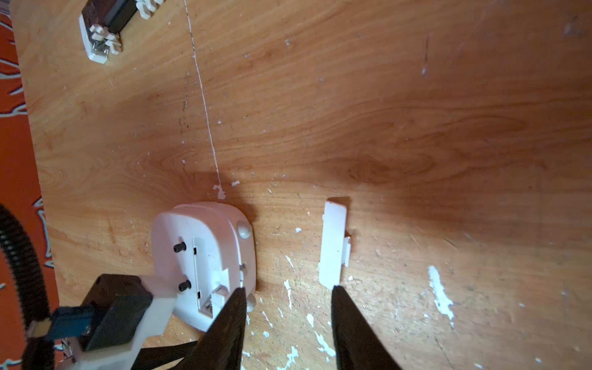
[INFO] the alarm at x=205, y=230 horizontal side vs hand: Left
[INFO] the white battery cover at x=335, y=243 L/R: Right
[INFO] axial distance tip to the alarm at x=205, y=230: 6 cm
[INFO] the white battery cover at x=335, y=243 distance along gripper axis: 5 cm
